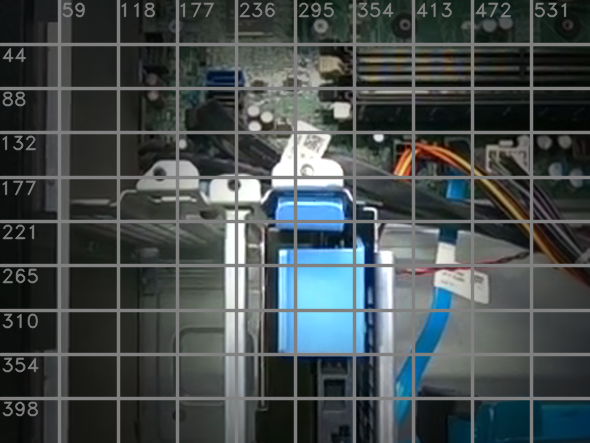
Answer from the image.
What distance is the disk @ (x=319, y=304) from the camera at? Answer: ~0.162 metres.
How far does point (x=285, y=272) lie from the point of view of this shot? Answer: ~0.161 metres.
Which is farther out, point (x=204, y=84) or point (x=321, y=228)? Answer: Point (x=204, y=84).
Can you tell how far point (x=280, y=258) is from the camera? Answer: ~0.161 metres.
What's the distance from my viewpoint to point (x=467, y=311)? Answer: ~0.317 metres.
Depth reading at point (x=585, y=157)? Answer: ~0.298 metres.
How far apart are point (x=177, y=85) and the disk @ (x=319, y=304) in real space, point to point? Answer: ~0.182 metres.
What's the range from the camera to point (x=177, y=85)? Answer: ~0.313 metres.
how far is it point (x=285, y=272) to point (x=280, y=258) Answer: ~0.003 metres.
